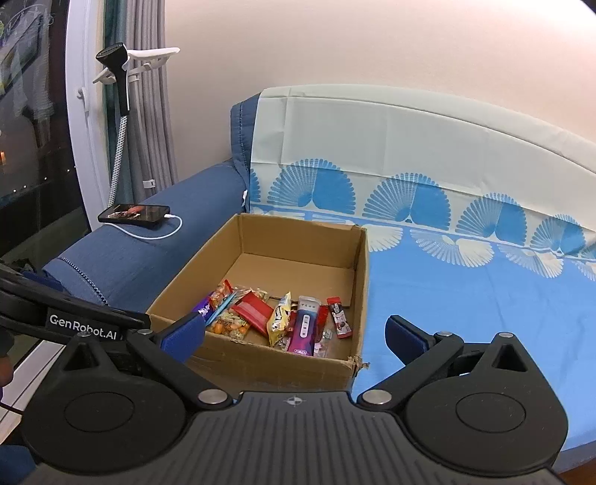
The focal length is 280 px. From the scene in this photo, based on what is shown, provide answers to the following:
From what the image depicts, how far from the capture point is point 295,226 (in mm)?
586

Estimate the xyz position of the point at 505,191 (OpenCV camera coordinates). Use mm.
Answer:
(646, -180, 665)

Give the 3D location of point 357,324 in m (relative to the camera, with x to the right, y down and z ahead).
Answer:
(0.084, 0.101, 0.366)

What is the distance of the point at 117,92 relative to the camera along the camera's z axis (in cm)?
69.7

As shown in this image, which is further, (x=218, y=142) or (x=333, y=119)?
(x=218, y=142)

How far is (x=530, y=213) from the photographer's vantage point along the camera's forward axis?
2.141ft

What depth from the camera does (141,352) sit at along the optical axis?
2.89 inches

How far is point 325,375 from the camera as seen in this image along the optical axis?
0.292 metres

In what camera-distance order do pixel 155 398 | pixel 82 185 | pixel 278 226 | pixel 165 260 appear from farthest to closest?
pixel 82 185 > pixel 278 226 > pixel 165 260 > pixel 155 398

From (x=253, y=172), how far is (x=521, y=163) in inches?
33.74

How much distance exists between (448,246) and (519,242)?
0.967ft

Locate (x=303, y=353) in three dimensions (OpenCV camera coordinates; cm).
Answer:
(1.1, 14.0, 36.2)

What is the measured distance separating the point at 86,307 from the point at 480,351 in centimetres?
17.7

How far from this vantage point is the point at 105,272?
0.385m

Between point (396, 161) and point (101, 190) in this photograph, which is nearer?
point (396, 161)

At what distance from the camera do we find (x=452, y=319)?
483mm

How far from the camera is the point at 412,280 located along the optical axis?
1.956 feet

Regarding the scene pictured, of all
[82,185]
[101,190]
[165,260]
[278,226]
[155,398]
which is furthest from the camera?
[101,190]

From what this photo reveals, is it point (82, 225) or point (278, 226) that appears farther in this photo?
point (82, 225)

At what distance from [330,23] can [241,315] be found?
940 mm

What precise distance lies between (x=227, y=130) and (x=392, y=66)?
67.7cm

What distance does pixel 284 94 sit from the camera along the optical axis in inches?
30.19

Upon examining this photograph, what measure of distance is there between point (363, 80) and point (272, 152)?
0.402 m
